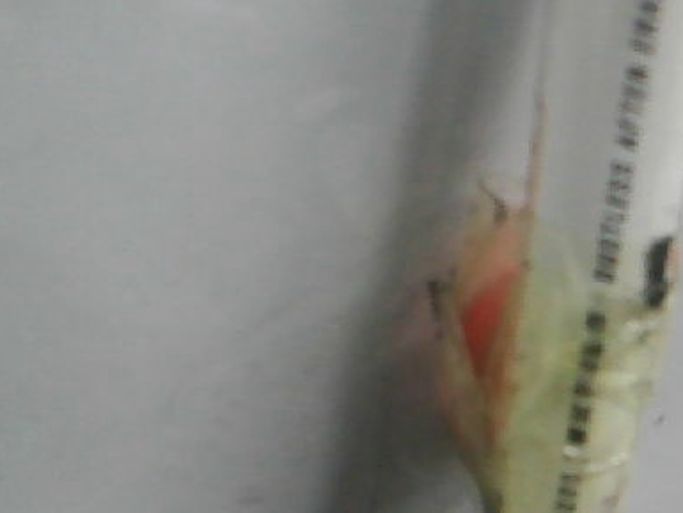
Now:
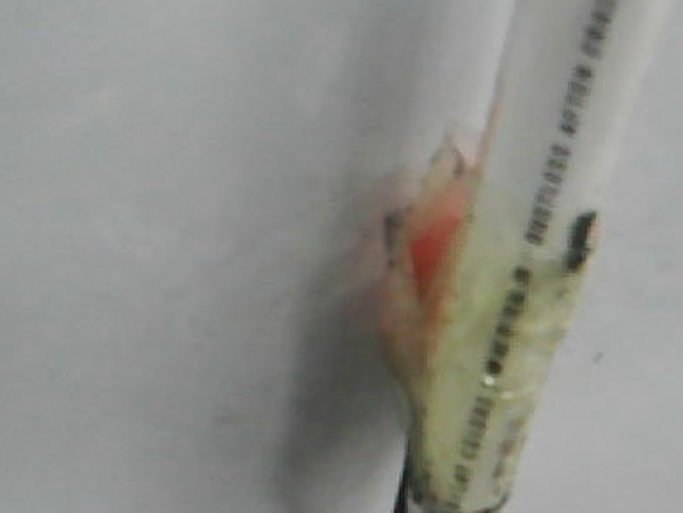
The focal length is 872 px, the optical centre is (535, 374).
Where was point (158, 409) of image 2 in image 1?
[177, 489]
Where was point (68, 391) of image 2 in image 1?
[75, 472]
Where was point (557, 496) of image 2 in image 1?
out of view
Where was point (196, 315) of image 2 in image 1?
[222, 385]
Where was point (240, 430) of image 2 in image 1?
[268, 509]
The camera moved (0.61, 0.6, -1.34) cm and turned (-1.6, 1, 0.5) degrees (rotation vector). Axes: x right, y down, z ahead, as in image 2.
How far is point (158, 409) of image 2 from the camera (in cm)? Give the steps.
Same point in image 1: (177, 489)
Lens distortion: small
Without the rotation = (177, 489) rotated by (1.6, -1, -0.5) degrees = (161, 468)
Disparity in y = 468 − 409 = 59 px
Pixels from centre = 468 − 374 = 94 px
Depth = (focal length × move down − pixels from centre × move ahead) / disparity = (872 × 0.6 − 94 × (-1.34)) / 59 = (523.2 − (-125.96)) / 59 = 649.16 / 59 = 11.0 cm
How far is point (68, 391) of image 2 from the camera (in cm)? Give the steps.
Same point in image 1: (75, 472)
Lens distortion: small
Without the rotation = (75, 472) rotated by (1.6, -1, -0.5) degrees = (57, 452)
Disparity in y = 452 − 391 = 61 px
Pixels from centre = 452 − 374 = 78 px
Depth = (focal length × move down − pixels from centre × move ahead) / disparity = (872 × 0.6 − 78 × (-1.34)) / 61 = (523.2 − (-104.52)) / 61 = 627.72 / 61 = 10.3 cm
